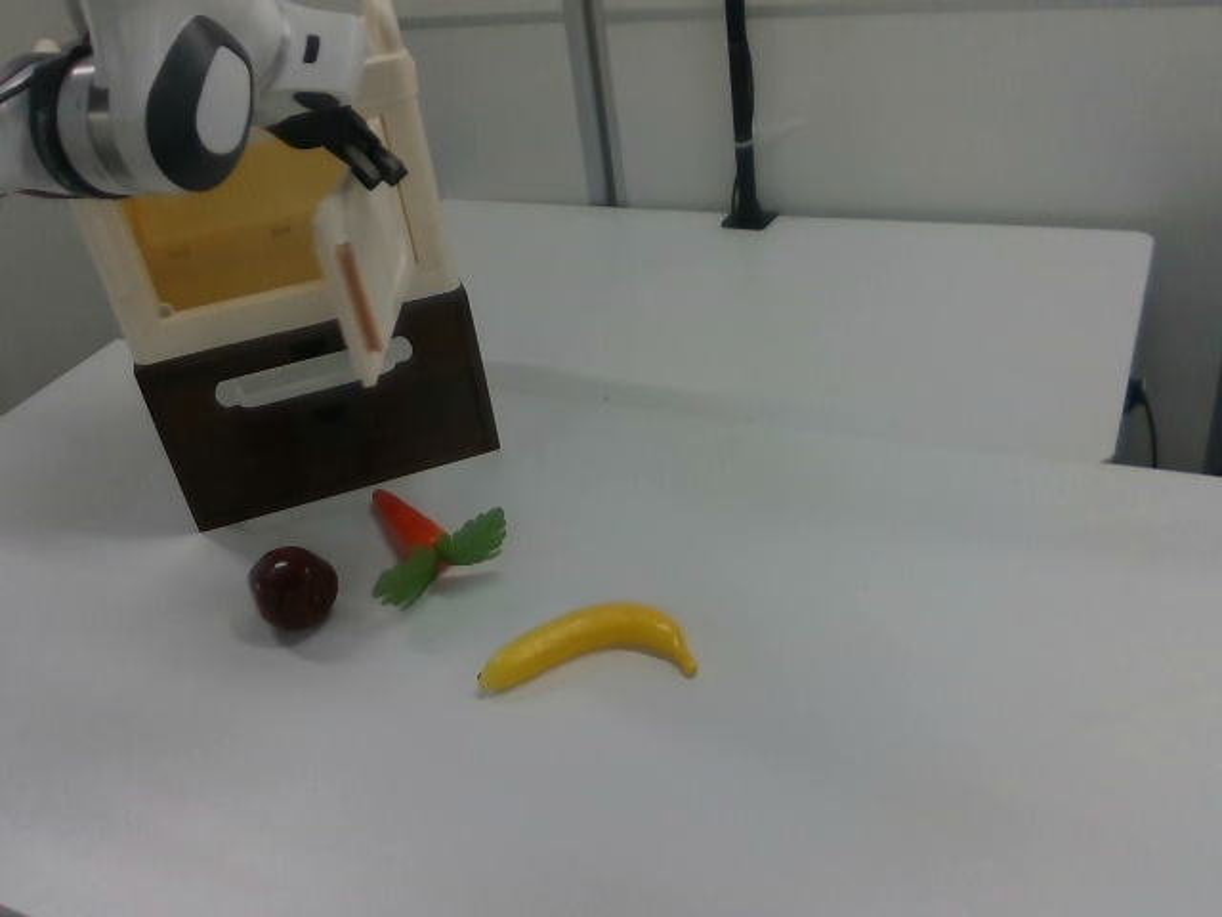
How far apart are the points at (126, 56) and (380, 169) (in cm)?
25.1
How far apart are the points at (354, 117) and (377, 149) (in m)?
0.048
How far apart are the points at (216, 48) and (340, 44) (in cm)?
11.0
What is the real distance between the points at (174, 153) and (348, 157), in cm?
21.6
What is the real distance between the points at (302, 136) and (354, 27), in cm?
10.8
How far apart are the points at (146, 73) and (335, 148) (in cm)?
21.7
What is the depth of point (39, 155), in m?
0.788
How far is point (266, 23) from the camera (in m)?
0.833
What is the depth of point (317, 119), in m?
0.916
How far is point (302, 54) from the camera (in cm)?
85.2
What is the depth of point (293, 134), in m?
0.920
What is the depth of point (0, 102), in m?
0.773
